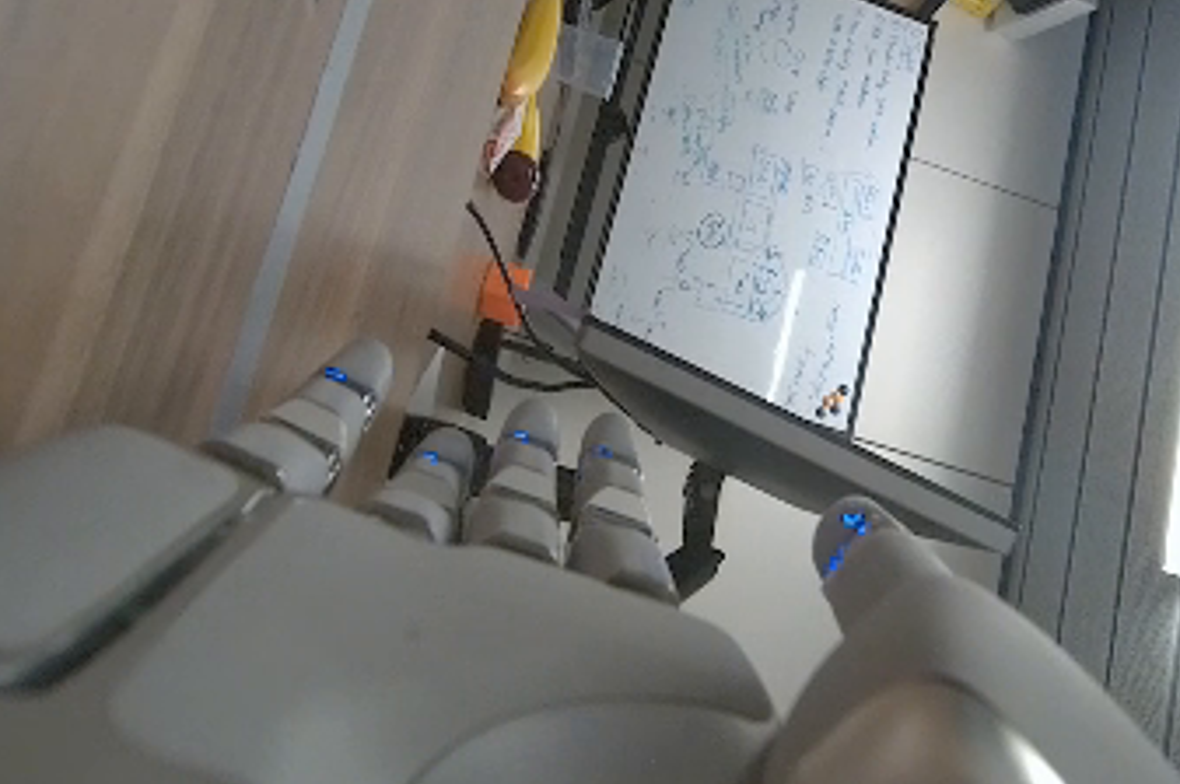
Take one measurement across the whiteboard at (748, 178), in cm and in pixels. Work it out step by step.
Physical span ≈ 72.4 cm
Edges: (634, 149), (891, 216)
Apparent span = √((891 − 634)² + (216 − 149)²) = 266 px
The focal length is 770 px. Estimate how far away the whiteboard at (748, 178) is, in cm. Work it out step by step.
Distance = focal length × physical span ÷ apparent span = 770 × 72.4 ÷ 266 = 209.6 cm
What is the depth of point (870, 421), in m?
2.282
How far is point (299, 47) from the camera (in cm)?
20.9
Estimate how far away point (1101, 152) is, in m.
2.319
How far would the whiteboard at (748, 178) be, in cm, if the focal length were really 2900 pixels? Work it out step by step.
Distance = focal length × physical span ÷ apparent span = 2900 × 72.4 ÷ 266 = 789.3 cm
